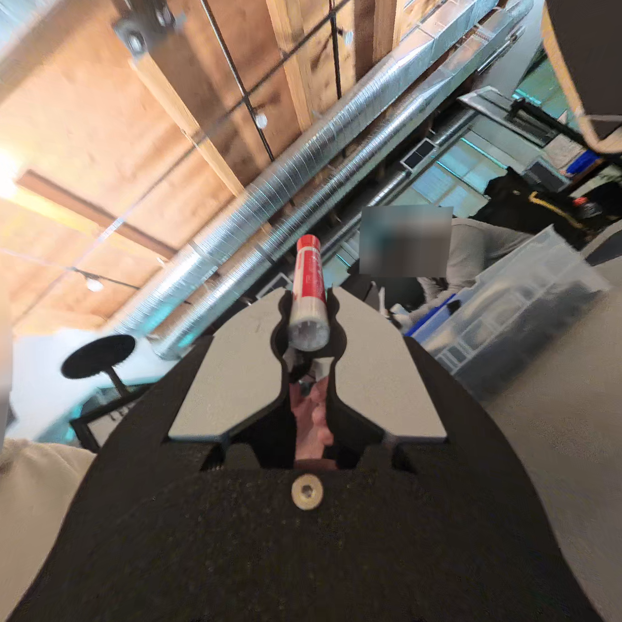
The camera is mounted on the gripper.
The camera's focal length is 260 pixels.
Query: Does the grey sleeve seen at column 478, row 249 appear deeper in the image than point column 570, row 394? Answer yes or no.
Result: yes
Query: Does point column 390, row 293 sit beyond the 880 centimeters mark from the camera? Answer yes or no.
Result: no
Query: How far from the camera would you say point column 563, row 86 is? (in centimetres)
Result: In this image, the depth of point column 563, row 86 is roughly 32.0 centimeters.
